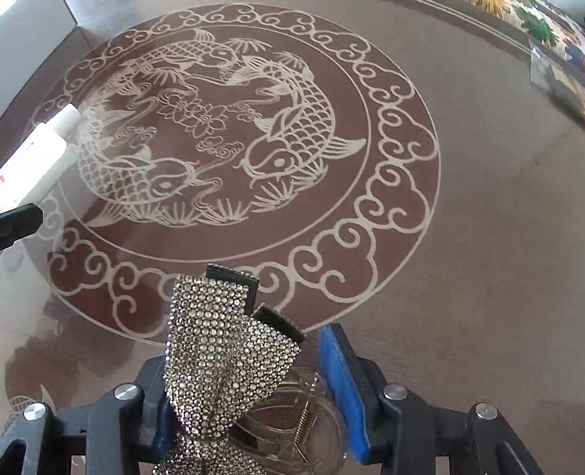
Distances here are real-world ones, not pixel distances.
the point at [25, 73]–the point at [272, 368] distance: 41.2 cm
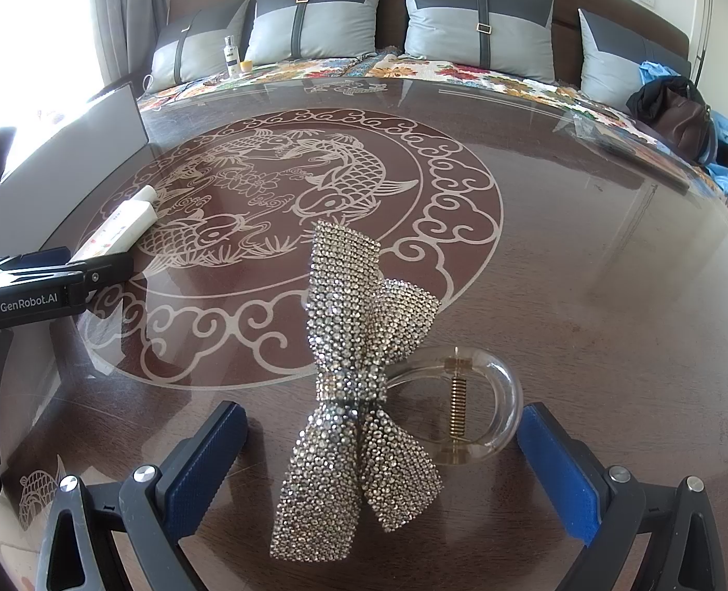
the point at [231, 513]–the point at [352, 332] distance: 8.1 cm
